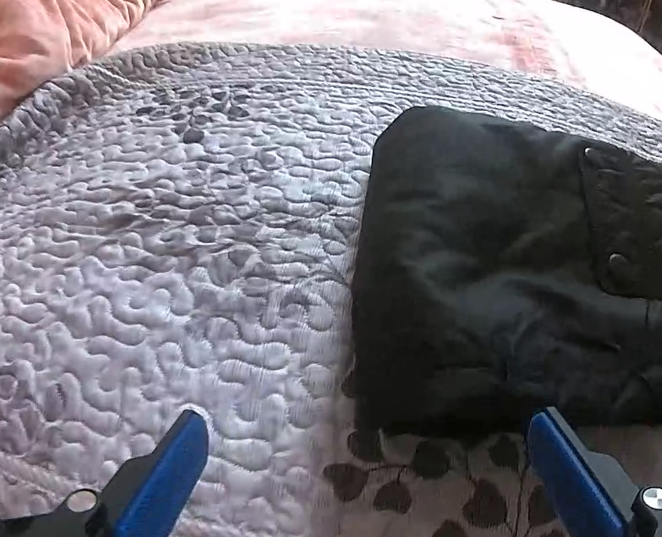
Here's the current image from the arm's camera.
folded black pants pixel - column 540, row 273
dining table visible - no
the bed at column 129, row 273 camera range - 314 mm
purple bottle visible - no
